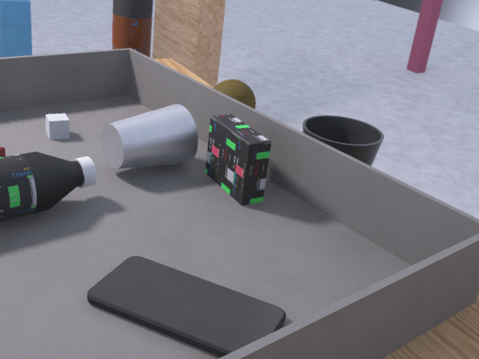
distance the bottle at (40,182) and the box at (237,158) -> 20.1 centimeters.
How far does the camera sit from the box at (237,158)? -> 64.0 centimeters.
Figure out whether the bottle at (40,182) or the block at (57,126) is nearer the camera. -> The bottle.
